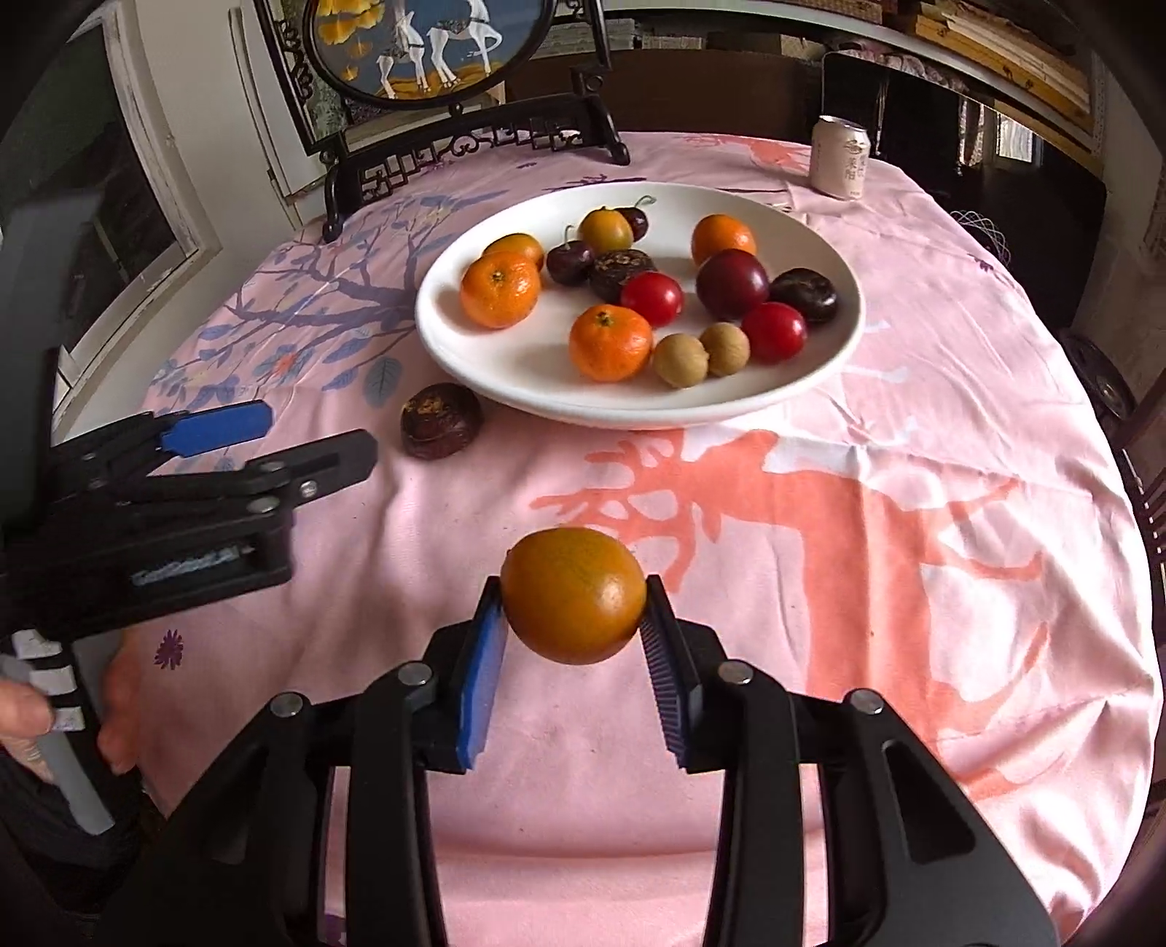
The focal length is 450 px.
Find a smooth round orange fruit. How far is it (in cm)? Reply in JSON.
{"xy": [573, 596], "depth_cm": 10.2}
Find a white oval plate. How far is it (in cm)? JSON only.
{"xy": [837, 350], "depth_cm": 16.8}
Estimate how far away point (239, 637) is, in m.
0.158
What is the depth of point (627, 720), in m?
0.131
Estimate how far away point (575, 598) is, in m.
0.102
